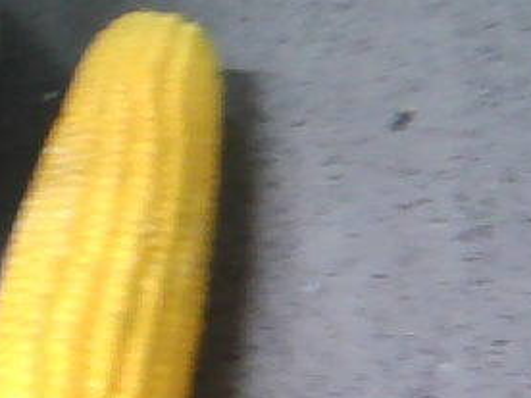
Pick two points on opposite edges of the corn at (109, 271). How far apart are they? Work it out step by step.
Physical size ≈ 5.1 cm
Edge pixels: (8, 251), (206, 291)
Size in the image = √((206 − 8)² + (291 − 251)²) = 202 px
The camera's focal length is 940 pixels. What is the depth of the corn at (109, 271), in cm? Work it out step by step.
Depth = focal length × physical size / size in the image = 940 × 5.1 / 202 = 23.7 cm
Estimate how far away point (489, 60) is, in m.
0.308
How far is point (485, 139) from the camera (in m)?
0.294
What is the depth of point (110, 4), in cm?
33.8
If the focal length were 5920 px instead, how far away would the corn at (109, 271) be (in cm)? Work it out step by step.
Depth = focal length × physical size / size in the image = 5920 × 5.1 / 202 = 149.5 cm
